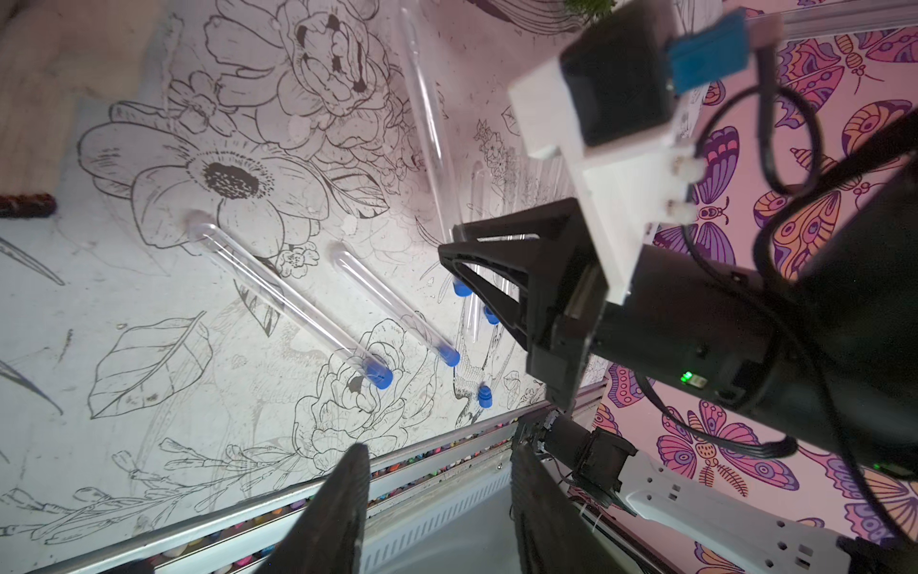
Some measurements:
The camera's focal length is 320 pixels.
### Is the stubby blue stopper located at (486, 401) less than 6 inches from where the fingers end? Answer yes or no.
no

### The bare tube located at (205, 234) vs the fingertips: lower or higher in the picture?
higher

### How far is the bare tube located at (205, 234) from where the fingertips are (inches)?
5.8 inches

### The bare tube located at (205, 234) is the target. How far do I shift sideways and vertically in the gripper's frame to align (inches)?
left by 4.5 inches; up by 1.5 inches

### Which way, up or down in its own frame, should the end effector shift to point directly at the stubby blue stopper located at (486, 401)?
down

